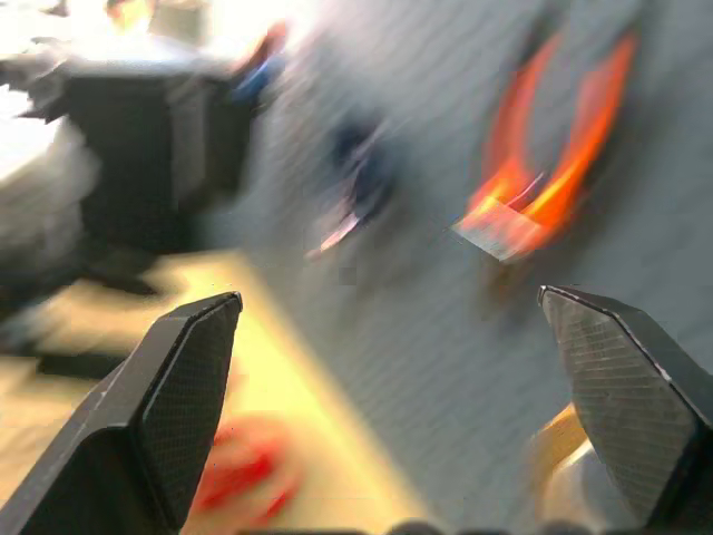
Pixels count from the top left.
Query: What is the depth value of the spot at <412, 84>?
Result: 30.1 centimetres
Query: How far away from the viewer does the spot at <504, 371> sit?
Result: 26.4 centimetres
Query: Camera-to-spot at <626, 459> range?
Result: 7.5 centimetres
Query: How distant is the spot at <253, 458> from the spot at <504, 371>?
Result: 21.5 centimetres
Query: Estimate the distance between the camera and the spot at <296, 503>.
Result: 32.7 centimetres
